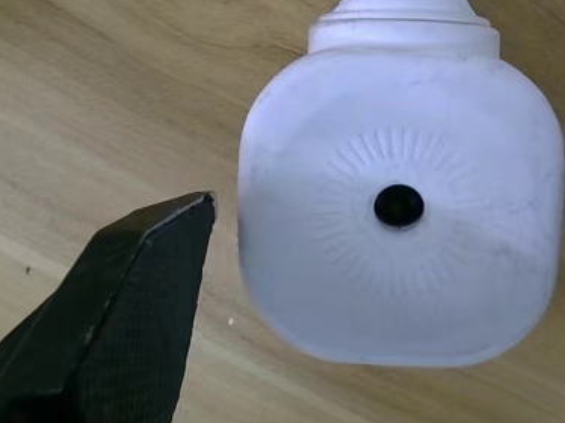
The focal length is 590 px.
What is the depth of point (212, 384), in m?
0.14
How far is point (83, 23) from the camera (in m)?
0.13
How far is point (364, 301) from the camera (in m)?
0.09
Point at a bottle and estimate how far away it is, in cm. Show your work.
Pixel: (399, 188)
Edges: (252, 110), (556, 122)
Apparent size = sqrt((556 - 252)^2 + (122 - 110)^2) = 304 px
Physical size: about 4.7 cm
Distance = focal length * physical size / apparent size = 590 * 4.7 / 304 = 9.1 cm
